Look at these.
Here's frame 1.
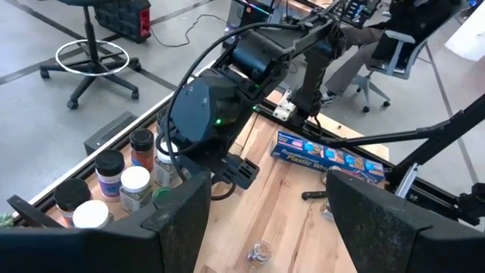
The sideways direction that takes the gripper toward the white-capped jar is left.
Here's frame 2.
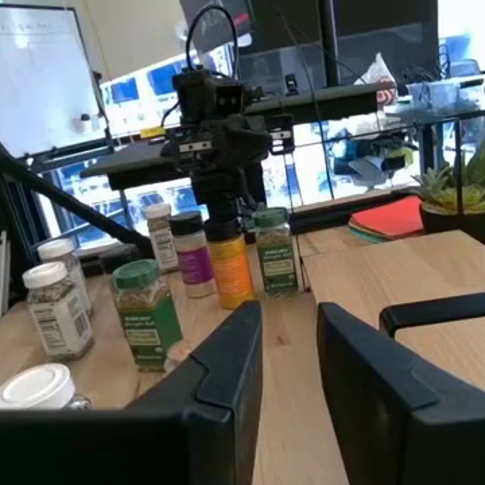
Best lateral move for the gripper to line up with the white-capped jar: left.
